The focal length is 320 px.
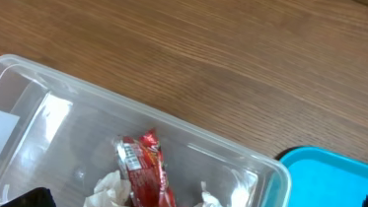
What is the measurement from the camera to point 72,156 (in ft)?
1.331

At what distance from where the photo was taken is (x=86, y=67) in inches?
17.27

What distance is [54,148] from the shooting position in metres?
0.410

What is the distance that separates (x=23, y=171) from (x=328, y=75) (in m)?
0.406

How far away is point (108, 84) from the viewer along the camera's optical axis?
0.431 metres

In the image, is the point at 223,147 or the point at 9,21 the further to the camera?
the point at 9,21

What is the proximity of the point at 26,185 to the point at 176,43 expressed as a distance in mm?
257

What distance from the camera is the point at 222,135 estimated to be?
0.405 m

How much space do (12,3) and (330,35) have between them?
44.9cm

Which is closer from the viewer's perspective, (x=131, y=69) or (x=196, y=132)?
(x=196, y=132)

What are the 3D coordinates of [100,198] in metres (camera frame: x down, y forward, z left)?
(0.099, 0.345, 0.086)

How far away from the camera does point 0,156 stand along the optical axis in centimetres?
39.2

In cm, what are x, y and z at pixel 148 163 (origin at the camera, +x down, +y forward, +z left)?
(6.6, 36.4, 3.9)

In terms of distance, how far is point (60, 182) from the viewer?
1.313 ft

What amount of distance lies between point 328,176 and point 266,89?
0.133 metres

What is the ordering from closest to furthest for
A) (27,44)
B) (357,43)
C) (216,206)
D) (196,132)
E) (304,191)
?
(196,132) < (216,206) < (304,191) < (357,43) < (27,44)

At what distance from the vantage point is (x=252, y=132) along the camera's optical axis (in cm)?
40.3

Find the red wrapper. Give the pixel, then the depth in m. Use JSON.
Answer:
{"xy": [151, 190], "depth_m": 0.360}
